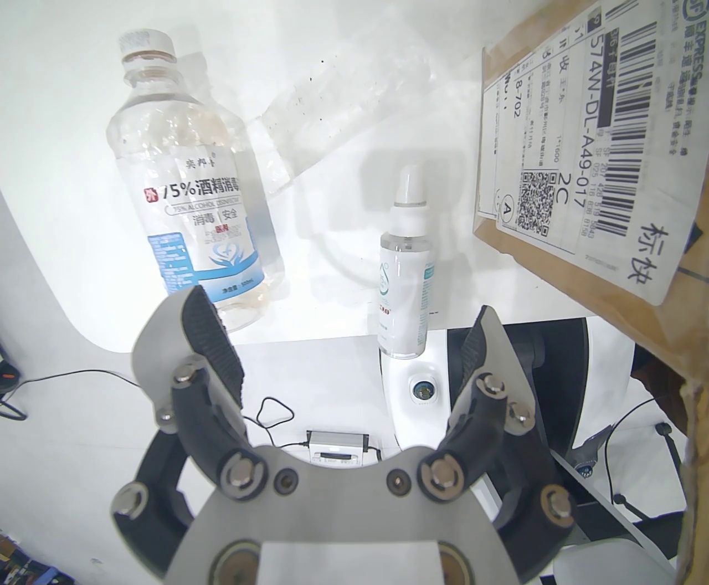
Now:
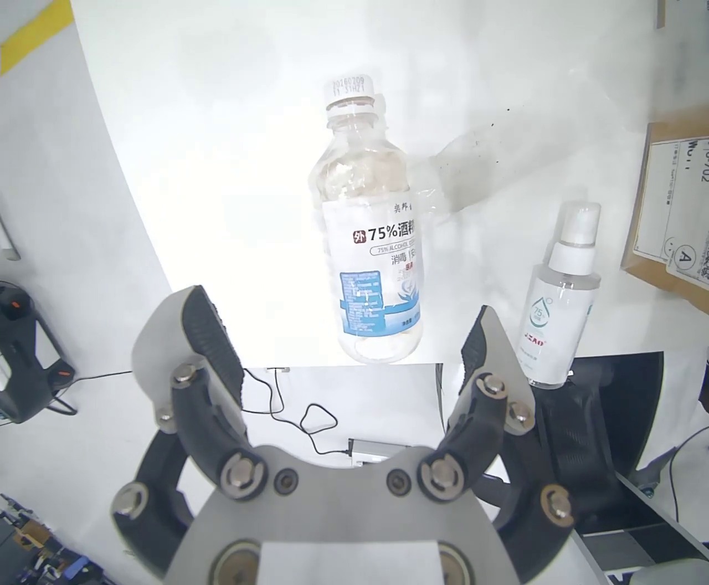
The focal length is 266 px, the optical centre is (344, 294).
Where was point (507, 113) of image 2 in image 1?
[322, 65]
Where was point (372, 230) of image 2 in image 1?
[163, 187]
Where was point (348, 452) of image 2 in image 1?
[306, 444]
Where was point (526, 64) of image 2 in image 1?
[339, 13]
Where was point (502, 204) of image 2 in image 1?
[339, 166]
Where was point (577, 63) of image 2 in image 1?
[394, 8]
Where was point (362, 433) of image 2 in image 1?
[317, 423]
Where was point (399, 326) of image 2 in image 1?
[218, 293]
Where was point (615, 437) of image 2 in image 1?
[550, 417]
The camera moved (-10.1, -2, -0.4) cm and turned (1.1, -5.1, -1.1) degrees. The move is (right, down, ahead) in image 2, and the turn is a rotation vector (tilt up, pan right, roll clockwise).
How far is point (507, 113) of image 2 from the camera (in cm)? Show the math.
Same point in image 1: (322, 65)
Lens distortion: too large to triangulate
Depth by eye ≈ 16.7 cm
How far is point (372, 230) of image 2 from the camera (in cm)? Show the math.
Same point in image 1: (163, 187)
Lens distortion: small
Without the rotation = (163, 187) rotated by (-1.1, 5.1, 1.1) degrees = (199, 195)
Parallax in x = 199 − 372 = -173 px
Pixels from centre = 199 − 344 = -145 px
Depth = (focal length × move right − pixels from centre × move ahead) / parallax = (266 × (-10.1) − (-145) × (-0.4)) / (-173) = (-2686.6 − 58) / (-173) = -2744.6 / (-173) = 15.9 cm
